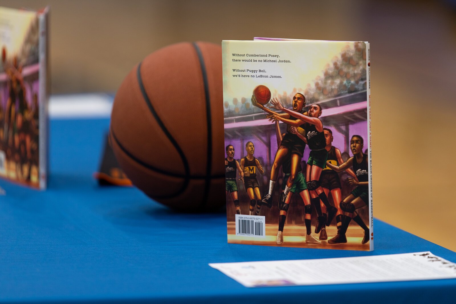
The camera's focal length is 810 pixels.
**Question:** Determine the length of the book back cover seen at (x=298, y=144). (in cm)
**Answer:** 26.4 centimetres

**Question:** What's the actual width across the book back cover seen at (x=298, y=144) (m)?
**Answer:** 0.186 metres

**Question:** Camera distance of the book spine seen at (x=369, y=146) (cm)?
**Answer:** 101.3 centimetres

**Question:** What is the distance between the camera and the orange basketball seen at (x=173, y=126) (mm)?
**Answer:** 1215 millimetres

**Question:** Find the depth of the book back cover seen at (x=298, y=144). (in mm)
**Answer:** 1039 millimetres

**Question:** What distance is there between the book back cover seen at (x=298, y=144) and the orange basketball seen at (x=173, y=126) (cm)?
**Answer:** 24.8 centimetres

